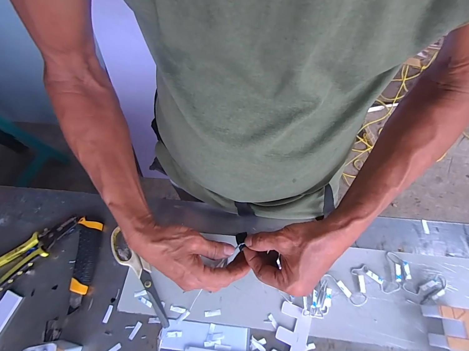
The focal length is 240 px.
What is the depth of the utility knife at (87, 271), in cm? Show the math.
Edges: (84, 217), (71, 313)
Actual size across the view: about 17.3 cm
Size in pixels = sqrt((84 - 71)^2 + (313 - 217)^2) = 97 px
Depth = focal length * actual size / size in pixels = 240 * 17.3 / 97 = 42.8 cm
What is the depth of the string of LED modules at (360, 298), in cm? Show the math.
Edges: (302, 297), (444, 278)
Actual size across the view: about 22.8 cm
Size in pixels = sqrt((444 - 302)^2 + (297 - 278)^2) = 143 px
Depth = focal length * actual size / size in pixels = 240 * 22.8 / 143 = 38.3 cm
